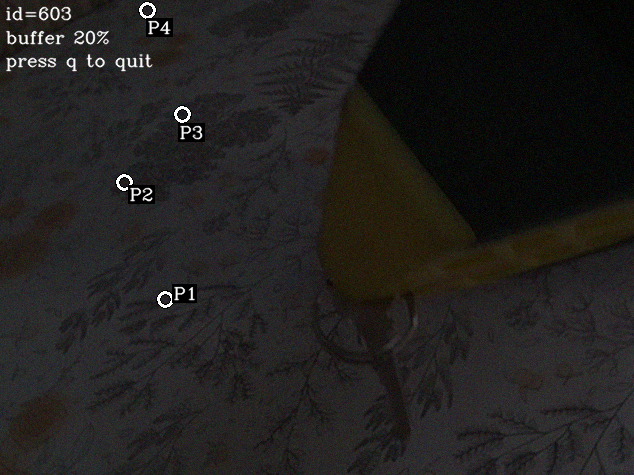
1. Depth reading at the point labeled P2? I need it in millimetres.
about 453 millimeters
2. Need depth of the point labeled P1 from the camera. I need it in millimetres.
about 352 millimeters
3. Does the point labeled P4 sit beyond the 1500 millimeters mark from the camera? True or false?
false
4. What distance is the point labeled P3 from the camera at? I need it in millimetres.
about 520 millimeters
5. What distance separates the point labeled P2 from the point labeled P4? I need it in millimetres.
about 348 millimeters
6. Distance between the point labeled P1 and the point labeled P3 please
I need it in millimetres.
about 219 millimeters
